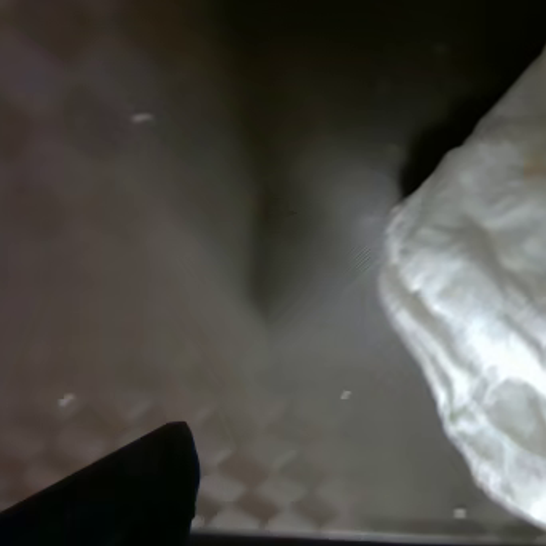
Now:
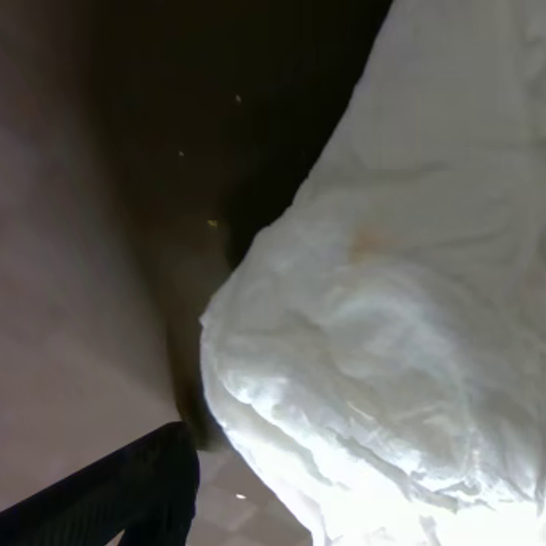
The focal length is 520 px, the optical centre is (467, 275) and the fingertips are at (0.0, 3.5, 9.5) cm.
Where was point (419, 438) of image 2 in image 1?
out of view
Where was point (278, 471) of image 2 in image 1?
[426, 352]
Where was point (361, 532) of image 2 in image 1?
[484, 403]
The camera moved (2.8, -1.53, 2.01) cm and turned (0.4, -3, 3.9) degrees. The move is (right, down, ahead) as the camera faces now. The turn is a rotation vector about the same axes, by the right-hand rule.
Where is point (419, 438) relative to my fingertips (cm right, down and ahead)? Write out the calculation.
Match in image 1: out of view, so can't triangulate
Depth by eye ≈ 6.8 cm
Right of the camera = (x - centre x) * depth / focal length = (419 - 467) * 6.8 / 520 = -0.6 cm
Down from the camera = (y - centre y) * depth / focal length = (438 - 275) * 6.8 / 520 = 2.1 cm
Offset = (right, down, depth) - fingertips = (-0.6, 2.1, 6.8) - (0.0, 3.5, 9.5) = (-0.6, -1.4, -2.7) cm
Between the fingers? no
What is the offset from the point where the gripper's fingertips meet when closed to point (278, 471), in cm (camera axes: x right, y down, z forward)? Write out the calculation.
Match in image 1: (426, 352)
Lens distortion: small
Without the rotation = (426, 352) rotated by (-0.4, 3, -3.9) degrees = (459, 357)
Shift in x = 459 - 278 = 181 px
Pixels from centre = 459 - 467 = -8 px
Depth = (focal length * move right - pixels from centre * move ahead) / shift = (520 * 2.8 - (-8) * 2.01) / 181 = (1456 - (-16.08)) / 181 = 1472.08 / 181 = 8.1 cm
Right of the camera = (x - centre x) * depth / focal length = (278 - 467) * 8.1 / 520 = -2.9 cm
Down from the camera = (y - centre y) * depth / focal length = (471 - 275) * 8.1 / 520 = 3.1 cm
Offset = (right, down, depth) - fingertips = (-2.9, 3.1, 8.1) - (0.0, 3.5, 9.5) = (-2.9, -0.4, -1.4) cm
Between the fingers? maybe
